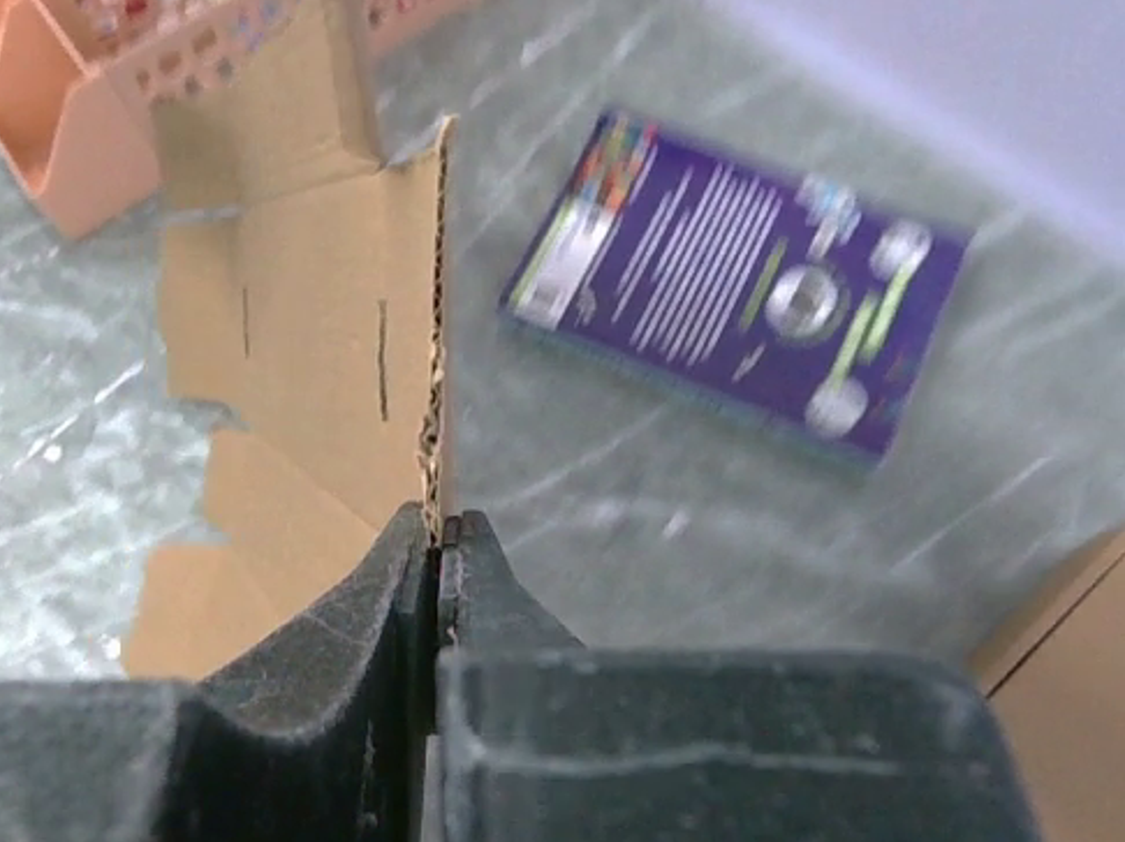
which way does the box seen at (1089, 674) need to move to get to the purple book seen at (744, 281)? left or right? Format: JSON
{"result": "left"}
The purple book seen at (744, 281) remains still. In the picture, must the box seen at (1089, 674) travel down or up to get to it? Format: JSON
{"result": "up"}
